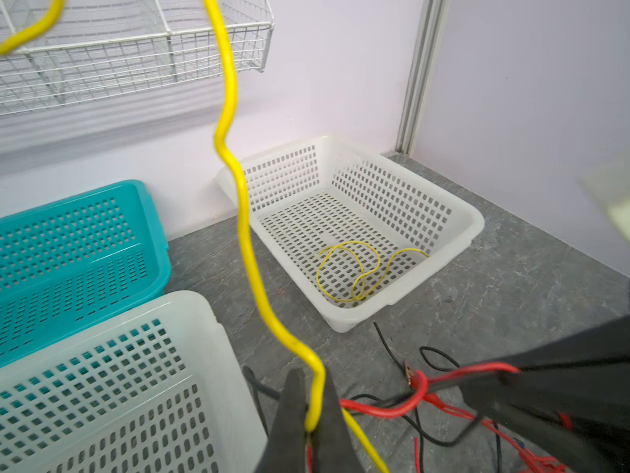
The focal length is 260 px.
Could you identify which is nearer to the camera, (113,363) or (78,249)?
(113,363)

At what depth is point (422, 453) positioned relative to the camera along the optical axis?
0.891 ft

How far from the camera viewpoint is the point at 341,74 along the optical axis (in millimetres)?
548

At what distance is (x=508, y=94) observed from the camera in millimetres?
519

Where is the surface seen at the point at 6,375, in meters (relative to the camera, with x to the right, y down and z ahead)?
(-0.266, 0.111, 0.217)

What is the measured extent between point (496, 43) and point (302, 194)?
0.446 m

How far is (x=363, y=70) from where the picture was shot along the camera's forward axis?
573 millimetres

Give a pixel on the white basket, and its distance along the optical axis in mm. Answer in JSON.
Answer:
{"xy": [463, 229], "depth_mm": 367}

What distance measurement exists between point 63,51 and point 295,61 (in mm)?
364

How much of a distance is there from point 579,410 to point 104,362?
349 mm

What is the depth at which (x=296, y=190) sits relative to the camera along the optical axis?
1.806ft

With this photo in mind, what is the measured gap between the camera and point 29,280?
399 mm

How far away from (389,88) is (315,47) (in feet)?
0.755

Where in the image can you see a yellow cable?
(242,213)

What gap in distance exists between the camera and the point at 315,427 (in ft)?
0.212

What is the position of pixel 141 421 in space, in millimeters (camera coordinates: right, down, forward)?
(-191, 189, 284)

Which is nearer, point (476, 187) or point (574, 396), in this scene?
point (574, 396)

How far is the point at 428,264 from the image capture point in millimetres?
300

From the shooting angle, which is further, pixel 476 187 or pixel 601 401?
pixel 476 187
